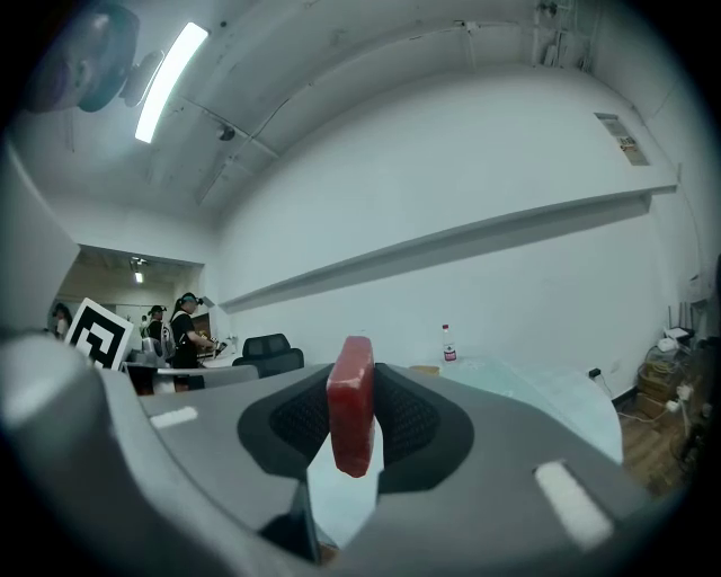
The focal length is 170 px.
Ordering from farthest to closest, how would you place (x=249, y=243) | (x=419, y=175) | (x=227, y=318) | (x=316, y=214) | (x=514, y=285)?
(x=227, y=318) → (x=249, y=243) → (x=316, y=214) → (x=419, y=175) → (x=514, y=285)

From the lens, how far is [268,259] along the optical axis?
1565 millimetres

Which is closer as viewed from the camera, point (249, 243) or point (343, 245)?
point (343, 245)

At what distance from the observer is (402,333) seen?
1.093 metres

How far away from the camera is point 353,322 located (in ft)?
4.154

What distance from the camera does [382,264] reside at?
120.1 centimetres

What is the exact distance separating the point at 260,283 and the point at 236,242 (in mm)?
965

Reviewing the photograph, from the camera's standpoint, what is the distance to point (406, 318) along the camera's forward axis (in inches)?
43.03

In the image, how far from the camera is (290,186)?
1527mm

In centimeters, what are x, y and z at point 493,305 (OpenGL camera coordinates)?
(78.6, -12.4, -85.6)

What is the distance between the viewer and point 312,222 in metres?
1.326

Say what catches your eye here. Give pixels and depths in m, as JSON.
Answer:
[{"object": "meat", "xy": [352, 405], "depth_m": 0.077}]

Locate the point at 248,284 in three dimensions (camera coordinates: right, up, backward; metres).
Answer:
(-1.276, 0.005, -1.723)

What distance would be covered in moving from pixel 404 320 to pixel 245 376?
41.14 inches

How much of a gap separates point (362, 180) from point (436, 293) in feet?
3.141

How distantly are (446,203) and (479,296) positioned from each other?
0.588 meters

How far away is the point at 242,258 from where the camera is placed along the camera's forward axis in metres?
1.841

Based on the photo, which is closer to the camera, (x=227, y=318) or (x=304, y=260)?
(x=304, y=260)
